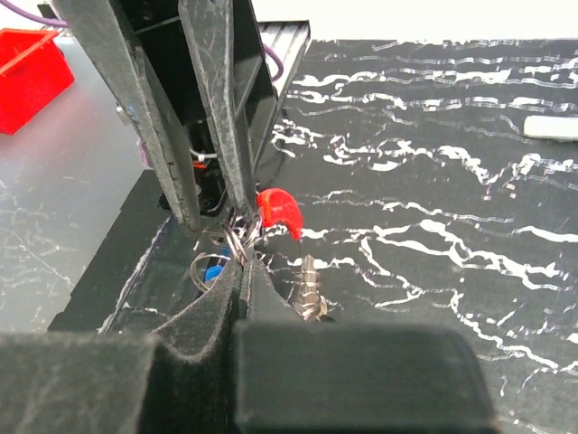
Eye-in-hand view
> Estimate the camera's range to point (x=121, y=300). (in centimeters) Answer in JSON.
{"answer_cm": 34.1}
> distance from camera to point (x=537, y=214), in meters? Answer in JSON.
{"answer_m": 0.363}
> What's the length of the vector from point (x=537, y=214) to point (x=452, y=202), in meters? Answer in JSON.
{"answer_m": 0.072}
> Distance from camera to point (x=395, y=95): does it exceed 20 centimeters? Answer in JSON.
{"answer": true}
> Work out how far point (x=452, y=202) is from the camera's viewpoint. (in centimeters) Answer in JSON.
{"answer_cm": 38.1}
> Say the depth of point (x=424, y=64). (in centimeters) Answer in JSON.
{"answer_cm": 53.9}
